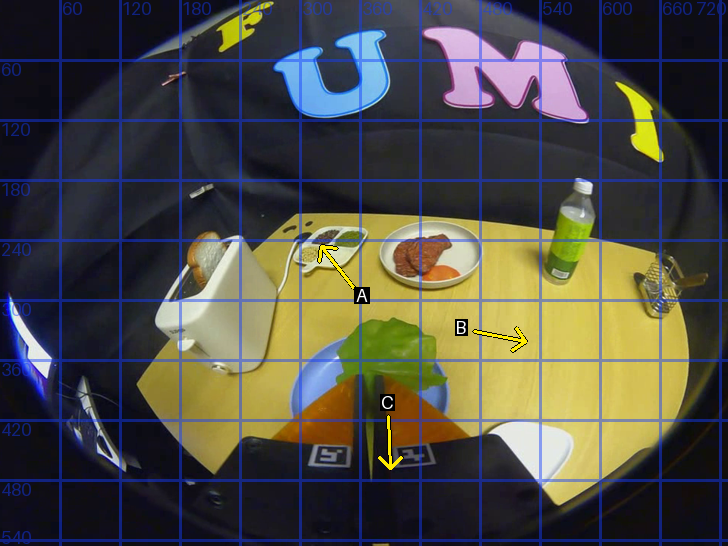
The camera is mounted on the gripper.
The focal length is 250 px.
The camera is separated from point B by 29.0 centimetres.
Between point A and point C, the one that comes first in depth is point C.
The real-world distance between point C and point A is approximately 53.8 centimetres.
